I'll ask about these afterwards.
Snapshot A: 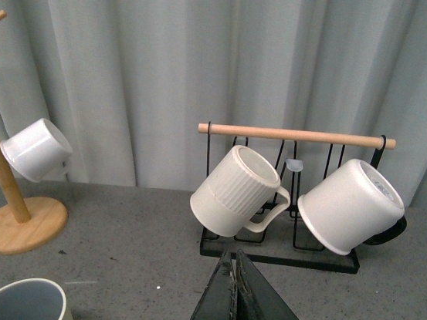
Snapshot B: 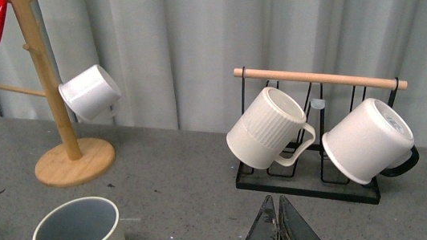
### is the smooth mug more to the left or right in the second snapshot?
right

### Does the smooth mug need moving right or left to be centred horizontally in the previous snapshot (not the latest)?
left

